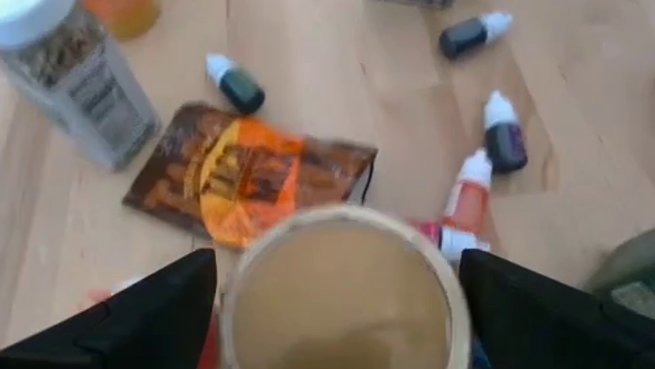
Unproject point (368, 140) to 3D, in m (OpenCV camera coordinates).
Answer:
(0.023, -0.025, 0.250)

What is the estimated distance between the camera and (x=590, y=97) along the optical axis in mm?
265

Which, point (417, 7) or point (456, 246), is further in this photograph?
point (417, 7)

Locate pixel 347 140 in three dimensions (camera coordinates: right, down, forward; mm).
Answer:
(11, -25, 250)

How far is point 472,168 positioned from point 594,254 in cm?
7.4

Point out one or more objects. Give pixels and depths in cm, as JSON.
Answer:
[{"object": "crumpled orange-and-brown packet", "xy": [249, 181], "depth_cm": 22.5}, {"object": "round tan-lidded jar", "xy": [339, 318], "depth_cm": 9.3}]

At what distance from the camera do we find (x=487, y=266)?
0.314 ft

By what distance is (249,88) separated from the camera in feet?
0.809

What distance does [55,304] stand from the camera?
204 millimetres

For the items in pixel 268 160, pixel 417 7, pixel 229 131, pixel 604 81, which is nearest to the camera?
pixel 268 160

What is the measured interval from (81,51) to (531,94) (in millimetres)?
246

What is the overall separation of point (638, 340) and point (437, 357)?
3.7 cm

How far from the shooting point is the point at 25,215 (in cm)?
22.6

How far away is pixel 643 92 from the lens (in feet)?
0.875

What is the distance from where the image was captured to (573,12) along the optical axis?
0.977ft

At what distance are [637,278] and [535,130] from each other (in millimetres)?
112

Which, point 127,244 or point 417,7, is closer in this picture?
point 127,244

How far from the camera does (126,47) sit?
0.928 ft
